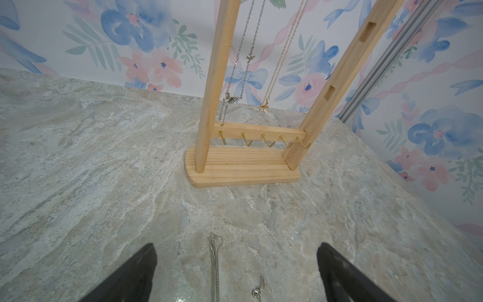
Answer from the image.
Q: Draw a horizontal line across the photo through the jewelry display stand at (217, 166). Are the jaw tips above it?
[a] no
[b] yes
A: a
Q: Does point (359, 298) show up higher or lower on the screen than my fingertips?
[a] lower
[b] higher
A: a
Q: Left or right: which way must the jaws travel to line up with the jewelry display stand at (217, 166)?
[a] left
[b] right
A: a
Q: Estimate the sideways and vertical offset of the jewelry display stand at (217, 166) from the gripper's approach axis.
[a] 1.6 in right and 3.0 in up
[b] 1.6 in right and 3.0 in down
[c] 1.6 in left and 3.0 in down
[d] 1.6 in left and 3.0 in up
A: c
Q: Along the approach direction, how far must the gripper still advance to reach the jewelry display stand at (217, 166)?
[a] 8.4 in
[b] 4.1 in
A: a
